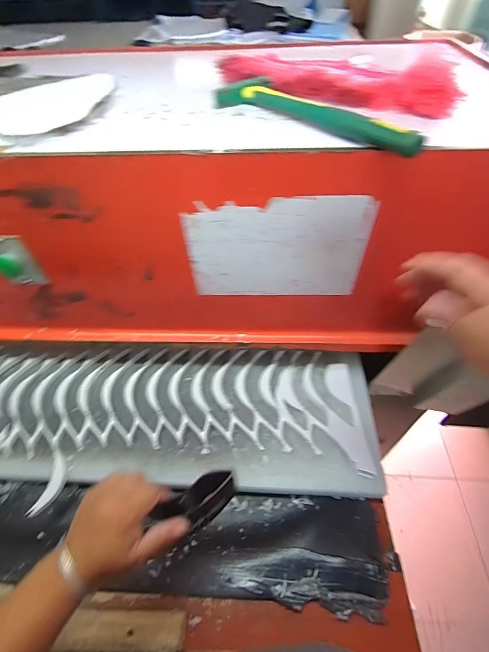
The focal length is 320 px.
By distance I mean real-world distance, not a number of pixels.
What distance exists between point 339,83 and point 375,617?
2.377 feet

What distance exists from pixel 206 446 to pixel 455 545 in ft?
4.604

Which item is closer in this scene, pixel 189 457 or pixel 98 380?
pixel 189 457

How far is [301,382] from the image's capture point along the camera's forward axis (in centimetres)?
62.9

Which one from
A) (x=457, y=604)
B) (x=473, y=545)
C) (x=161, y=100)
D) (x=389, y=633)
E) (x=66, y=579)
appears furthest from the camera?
(x=473, y=545)

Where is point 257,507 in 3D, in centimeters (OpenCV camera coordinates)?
(2.2, 29.9, 52.8)

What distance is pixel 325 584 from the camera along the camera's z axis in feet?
1.469

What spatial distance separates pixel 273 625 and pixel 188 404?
1.110 feet

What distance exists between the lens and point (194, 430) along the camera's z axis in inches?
22.32

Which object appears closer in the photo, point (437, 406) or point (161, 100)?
point (161, 100)

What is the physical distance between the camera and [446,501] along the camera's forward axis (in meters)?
1.448

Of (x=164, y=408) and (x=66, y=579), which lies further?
(x=164, y=408)

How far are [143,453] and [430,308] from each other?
1.630ft

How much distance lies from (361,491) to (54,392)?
58.8 centimetres

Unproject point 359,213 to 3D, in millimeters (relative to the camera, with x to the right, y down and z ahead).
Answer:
(147, -143, 410)

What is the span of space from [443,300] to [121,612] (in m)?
0.542

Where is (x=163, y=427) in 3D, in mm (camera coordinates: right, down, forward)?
(-146, 183, 576)

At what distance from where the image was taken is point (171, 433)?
0.568 m

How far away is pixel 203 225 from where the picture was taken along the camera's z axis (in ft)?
1.423

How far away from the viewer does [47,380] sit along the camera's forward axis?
0.647 metres

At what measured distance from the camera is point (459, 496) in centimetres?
143.0

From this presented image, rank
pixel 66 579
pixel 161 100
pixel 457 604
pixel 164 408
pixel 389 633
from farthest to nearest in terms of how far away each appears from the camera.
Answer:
pixel 457 604 > pixel 164 408 > pixel 161 100 > pixel 389 633 > pixel 66 579

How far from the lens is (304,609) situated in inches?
16.81
